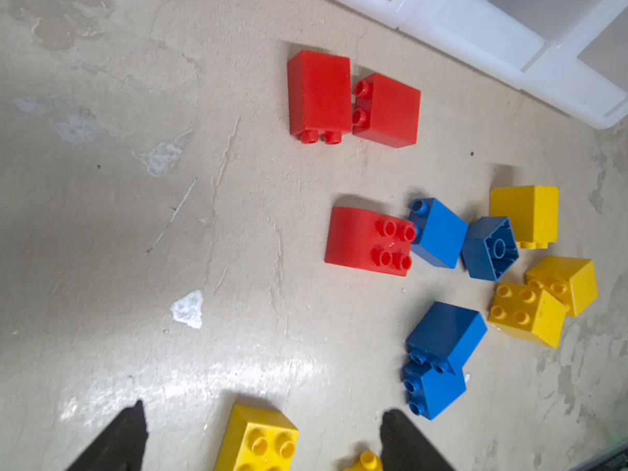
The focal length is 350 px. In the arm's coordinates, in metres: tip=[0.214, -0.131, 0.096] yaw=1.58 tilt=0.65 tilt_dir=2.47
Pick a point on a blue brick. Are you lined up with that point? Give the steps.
Blue brick: at (442, 229)
Where the gripper would land, going straight down: (185, 346)
Gap right in the picture: about 0.166 m
Gap up in the picture: about 0.055 m
Picture right, in the arm's axes = (cos(yaw), sin(yaw)) = (cos(1.58), sin(1.58)) = (-0.009, 1.000)
Picture up, in the arm's axes = (-sin(yaw), cos(yaw)) = (-1.000, -0.009)
Move = gap right * picture right + gap up * picture up = 0.166 * (-0.009, 1.000) + 0.055 * (-1.000, -0.009) = (-0.056, 0.166) m
New position = tip + move = (0.214, -0.131) + (-0.056, 0.166) = (0.158, 0.035) m
Distance to move = sqrt((-0.056)^2 + 0.166^2) = 0.175 m
Lined up (within 0.02 m)? 0.175 >= 0.02, so no
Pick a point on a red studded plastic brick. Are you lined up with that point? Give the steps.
Red studded plastic brick: at (369, 240)
Where the gripper would land, going straight down: (185, 346)
Gap right in the picture: about 0.100 m
Gap up in the picture: about 0.049 m
Picture right, in the arm's axes = (cos(yaw), sin(yaw)) = (cos(1.58), sin(1.58)) = (-0.009, 1.000)
Picture up, in the arm's axes = (-sin(yaw), cos(yaw)) = (-1.000, -0.009)
Move = gap right * picture right + gap up * picture up = 0.100 * (-0.009, 1.000) + 0.049 * (-1.000, -0.009) = (-0.050, 0.100) m
New position = tip + move = (0.214, -0.131) + (-0.050, 0.100) = (0.164, -0.031) m
Distance to move = sqrt((-0.050)^2 + 0.100^2) = 0.112 m
Lined up (within 0.02 m)? 0.112 >= 0.02, so no
